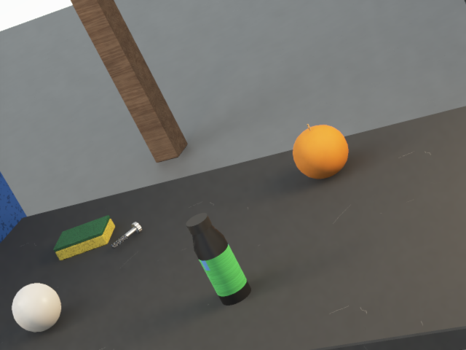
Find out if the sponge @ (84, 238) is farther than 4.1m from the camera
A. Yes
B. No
B

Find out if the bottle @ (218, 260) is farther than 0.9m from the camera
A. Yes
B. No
A

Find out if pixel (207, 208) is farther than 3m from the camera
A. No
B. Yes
A

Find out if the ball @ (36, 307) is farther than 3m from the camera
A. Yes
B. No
B

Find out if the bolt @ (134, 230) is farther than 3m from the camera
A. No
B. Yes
A

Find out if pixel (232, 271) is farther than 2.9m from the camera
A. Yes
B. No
B

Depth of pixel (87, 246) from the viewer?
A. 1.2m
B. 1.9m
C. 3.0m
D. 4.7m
B

